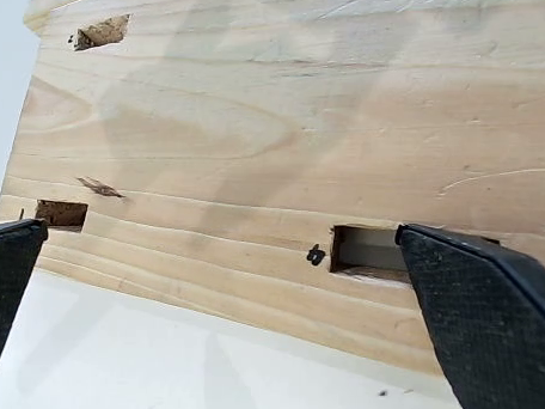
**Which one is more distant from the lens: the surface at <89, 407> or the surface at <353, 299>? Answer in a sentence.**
Between the surface at <89, 407> and the surface at <353, 299>, the one lying at greater depth is the surface at <89, 407>.

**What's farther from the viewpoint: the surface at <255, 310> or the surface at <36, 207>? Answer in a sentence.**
Of the surface at <255, 310> and the surface at <36, 207>, the one sitting further away is the surface at <36, 207>.

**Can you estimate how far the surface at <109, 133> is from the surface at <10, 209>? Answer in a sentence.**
From the surface at <10, 209> to the surface at <109, 133> it is 72 millimeters.

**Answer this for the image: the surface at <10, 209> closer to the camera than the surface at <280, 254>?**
no

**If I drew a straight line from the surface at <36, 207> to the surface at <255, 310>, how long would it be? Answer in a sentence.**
Going straight from the surface at <36, 207> to the surface at <255, 310> covers 126 millimeters.

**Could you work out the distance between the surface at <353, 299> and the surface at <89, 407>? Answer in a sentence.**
The segment joining the surface at <353, 299> and the surface at <89, 407> has a length of 132 millimeters.

